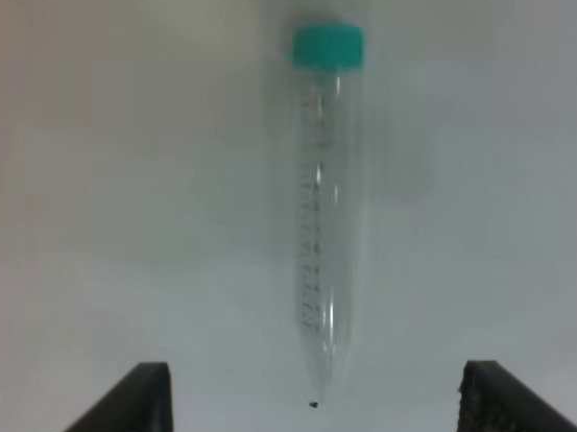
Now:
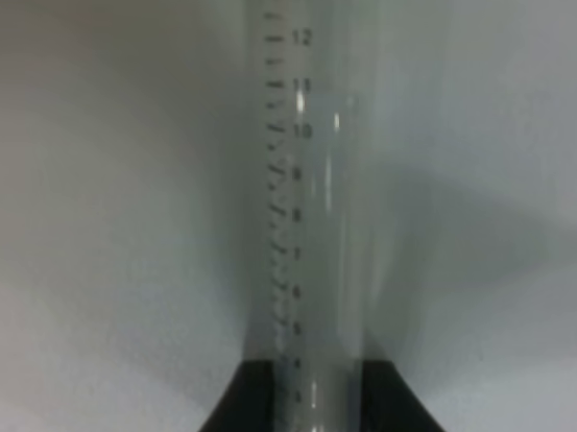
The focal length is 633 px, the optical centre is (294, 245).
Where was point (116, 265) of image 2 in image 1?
[213, 249]
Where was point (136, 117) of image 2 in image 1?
[231, 173]
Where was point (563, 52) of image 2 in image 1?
[438, 151]
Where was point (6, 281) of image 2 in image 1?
[154, 256]
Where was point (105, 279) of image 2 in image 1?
[206, 256]
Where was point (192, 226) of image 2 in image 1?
[254, 230]
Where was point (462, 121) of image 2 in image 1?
[391, 181]
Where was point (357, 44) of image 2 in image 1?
[340, 143]
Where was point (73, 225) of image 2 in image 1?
[193, 227]
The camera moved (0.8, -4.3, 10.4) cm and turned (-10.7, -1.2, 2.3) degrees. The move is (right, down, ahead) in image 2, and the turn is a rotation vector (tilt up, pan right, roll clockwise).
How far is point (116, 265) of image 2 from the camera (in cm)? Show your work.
Match in image 1: (213, 249)
Lens distortion: small
Corrected for the turn = (213, 249) rotated by (10.7, 1.2, -2.3) degrees = (223, 133)
Disparity in y = 133 − 265 = -132 px
Pixels from centre = 133 − 245 = -112 px
Depth = (focal length × move down − pixels from centre × move ahead) ÷ disparity = (633 × (-4.3) − (-112) × 10.4) ÷ (-132) = (-2721.9 − (-1164.8)) ÷ (-132) = -1557.1 ÷ (-132) = 11.8 cm
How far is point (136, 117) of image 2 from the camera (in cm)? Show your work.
Match in image 1: (231, 173)
Lens distortion: small
Corrected for the turn = (231, 173) rotated by (10.7, 1.2, -2.3) degrees = (237, 52)
Disparity in x = 237 − 136 = 101 px
Pixels from centre = 237 − 294 = -57 px
Depth = (focal length × move right − pixels from centre × move ahead) ÷ disparity = (633 × 0.8 − (-57) × 10.4) ÷ 101 = (506.4 − (-592.8)) ÷ 101 = 1099.2 ÷ 101 = 10.9 cm
